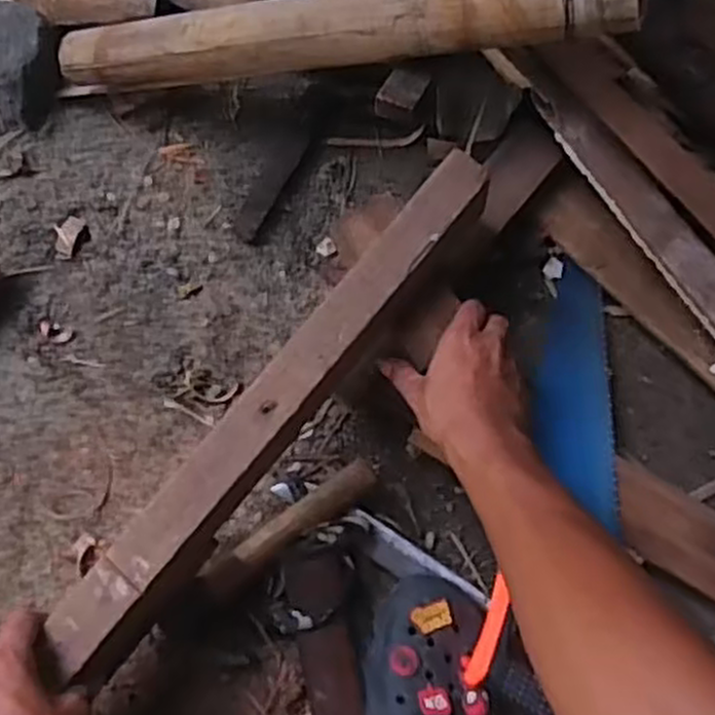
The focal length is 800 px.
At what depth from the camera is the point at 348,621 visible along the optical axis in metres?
0.710

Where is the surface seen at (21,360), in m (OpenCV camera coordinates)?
(-0.318, 0.000, 0.754)

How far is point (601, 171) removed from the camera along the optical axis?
2.250ft

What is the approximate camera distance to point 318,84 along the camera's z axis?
0.791 meters

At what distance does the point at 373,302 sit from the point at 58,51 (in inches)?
16.97

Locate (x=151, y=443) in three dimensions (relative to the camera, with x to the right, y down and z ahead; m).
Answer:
(-0.189, 0.076, 0.744)

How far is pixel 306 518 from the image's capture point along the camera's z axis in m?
0.701

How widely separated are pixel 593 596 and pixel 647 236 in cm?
38.9

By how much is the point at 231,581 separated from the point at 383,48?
460 millimetres

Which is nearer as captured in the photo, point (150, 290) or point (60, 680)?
point (60, 680)

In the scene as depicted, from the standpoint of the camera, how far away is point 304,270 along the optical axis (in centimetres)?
78.0

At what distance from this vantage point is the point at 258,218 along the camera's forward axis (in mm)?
766

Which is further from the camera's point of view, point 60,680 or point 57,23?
point 57,23

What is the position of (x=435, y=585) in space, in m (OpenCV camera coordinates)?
(0.063, 0.184, 0.691)

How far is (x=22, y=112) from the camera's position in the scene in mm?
775

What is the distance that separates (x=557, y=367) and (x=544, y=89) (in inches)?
9.82

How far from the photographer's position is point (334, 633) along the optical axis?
27.18 inches

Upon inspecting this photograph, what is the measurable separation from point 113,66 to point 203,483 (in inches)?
16.43

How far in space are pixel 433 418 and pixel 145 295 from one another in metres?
0.351

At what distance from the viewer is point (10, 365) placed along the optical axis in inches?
29.50

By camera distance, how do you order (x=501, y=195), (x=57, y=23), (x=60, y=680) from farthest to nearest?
(x=57, y=23)
(x=501, y=195)
(x=60, y=680)

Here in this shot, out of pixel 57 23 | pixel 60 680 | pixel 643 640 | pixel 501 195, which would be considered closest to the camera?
pixel 643 640
